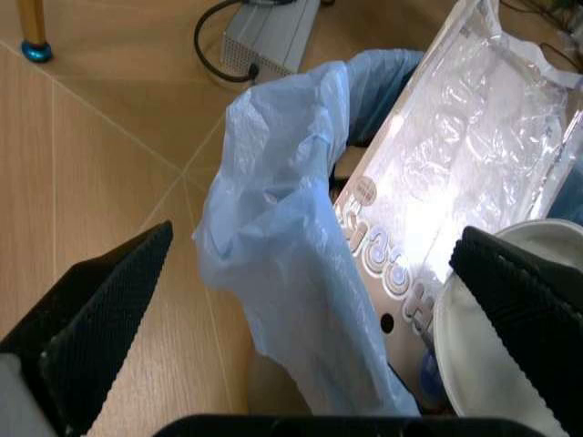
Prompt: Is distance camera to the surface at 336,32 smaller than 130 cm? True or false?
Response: True

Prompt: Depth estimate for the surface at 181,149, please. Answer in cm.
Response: About 41.0 cm

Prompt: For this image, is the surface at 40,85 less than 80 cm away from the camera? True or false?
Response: True

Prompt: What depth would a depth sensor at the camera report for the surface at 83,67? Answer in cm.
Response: About 41.6 cm

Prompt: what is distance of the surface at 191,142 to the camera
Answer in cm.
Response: About 42.2 cm

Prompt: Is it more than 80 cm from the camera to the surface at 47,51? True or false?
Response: False

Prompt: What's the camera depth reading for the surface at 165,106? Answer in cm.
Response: About 43.4 cm

